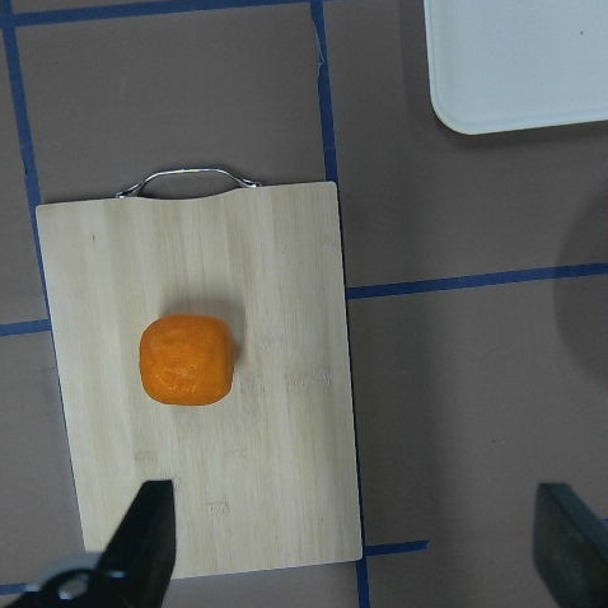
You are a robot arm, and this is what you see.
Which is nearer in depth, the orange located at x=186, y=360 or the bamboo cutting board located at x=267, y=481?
The orange.
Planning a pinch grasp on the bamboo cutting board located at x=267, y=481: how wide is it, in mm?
238mm.
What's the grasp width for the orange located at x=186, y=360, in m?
0.070m.
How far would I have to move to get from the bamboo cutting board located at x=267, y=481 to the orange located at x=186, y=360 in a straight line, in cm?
15.0cm.
